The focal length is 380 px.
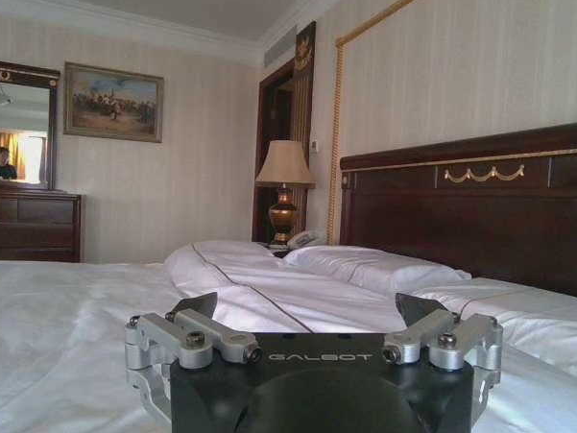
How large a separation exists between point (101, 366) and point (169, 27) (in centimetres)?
348.3

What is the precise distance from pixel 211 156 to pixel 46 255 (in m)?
1.63

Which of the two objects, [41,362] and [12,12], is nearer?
[41,362]

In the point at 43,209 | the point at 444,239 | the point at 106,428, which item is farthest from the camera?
the point at 43,209

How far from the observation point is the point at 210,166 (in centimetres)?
365.8

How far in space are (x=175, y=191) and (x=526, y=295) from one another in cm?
306.9

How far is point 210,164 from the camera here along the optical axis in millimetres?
3657

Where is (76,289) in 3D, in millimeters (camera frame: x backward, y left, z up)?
(-1094, 620, -213)

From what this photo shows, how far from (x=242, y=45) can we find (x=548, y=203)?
3.28 metres

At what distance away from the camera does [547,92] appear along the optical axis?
1238 millimetres

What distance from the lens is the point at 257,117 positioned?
12.508 feet

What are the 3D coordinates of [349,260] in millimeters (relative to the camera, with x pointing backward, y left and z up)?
(-1599, -261, -188)

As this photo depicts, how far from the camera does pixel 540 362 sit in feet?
1.89

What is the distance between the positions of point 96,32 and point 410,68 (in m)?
2.75

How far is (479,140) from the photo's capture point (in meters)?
1.41

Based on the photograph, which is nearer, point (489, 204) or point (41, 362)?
point (41, 362)

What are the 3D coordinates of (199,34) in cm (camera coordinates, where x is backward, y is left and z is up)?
(-351.4, 84.2, 172.4)

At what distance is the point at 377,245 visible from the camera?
6.473 feet

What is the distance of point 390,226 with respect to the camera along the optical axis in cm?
188.6

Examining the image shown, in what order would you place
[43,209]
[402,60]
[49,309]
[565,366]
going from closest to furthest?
[565,366]
[49,309]
[402,60]
[43,209]

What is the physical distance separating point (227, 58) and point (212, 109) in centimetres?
53.7

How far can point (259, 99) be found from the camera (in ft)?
12.31

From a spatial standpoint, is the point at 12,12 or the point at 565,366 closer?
the point at 565,366
